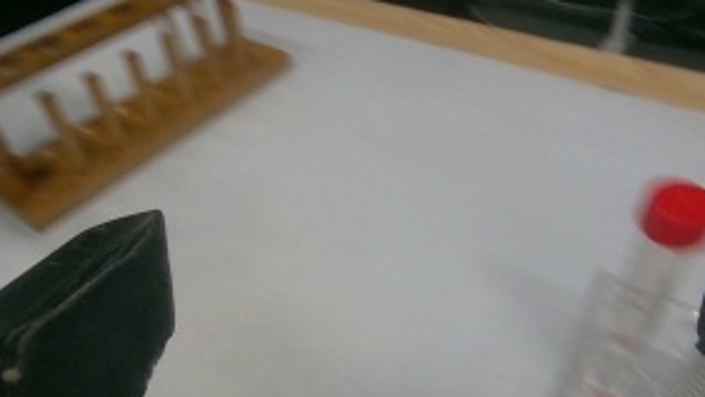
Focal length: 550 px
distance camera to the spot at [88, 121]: 0.415 metres
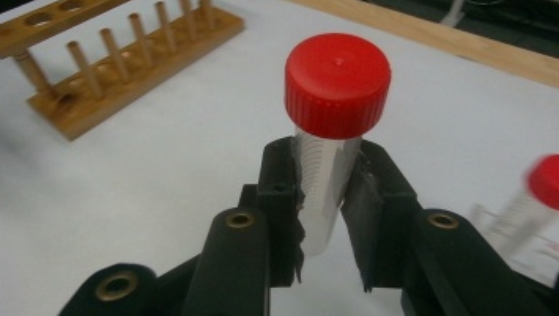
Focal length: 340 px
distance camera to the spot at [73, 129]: 0.310 metres
